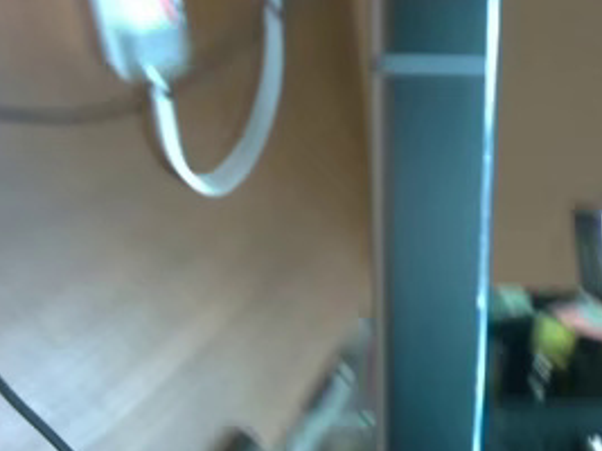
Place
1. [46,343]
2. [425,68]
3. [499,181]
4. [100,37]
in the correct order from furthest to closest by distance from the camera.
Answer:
1. [499,181]
2. [100,37]
3. [46,343]
4. [425,68]

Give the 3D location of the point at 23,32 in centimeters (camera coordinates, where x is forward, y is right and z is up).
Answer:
(43.8, -14.9, 10.5)

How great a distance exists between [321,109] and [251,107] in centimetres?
14.1

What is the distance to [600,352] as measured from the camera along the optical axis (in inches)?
10.68

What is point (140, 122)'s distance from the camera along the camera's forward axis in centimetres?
52.4

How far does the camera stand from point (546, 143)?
802mm

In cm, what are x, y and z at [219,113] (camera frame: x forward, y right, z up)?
(60.9, -6.1, 8.9)

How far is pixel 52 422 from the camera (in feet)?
1.50

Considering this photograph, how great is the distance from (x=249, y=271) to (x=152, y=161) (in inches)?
6.10

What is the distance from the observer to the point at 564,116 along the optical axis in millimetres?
782

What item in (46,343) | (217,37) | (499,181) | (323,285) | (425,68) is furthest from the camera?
(499,181)

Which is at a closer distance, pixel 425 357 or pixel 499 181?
pixel 425 357

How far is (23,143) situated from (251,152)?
9.42 inches

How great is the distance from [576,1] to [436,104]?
769mm

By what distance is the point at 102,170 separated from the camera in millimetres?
492

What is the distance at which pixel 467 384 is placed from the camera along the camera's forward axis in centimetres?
5.8

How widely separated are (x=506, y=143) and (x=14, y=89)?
0.55 m

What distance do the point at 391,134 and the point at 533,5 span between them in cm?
77.4

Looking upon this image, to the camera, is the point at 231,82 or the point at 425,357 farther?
the point at 231,82

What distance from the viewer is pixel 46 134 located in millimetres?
451

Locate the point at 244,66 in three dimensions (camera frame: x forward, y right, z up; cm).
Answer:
(63.8, -4.4, 13.3)

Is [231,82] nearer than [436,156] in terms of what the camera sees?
No

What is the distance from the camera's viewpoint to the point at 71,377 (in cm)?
47.1
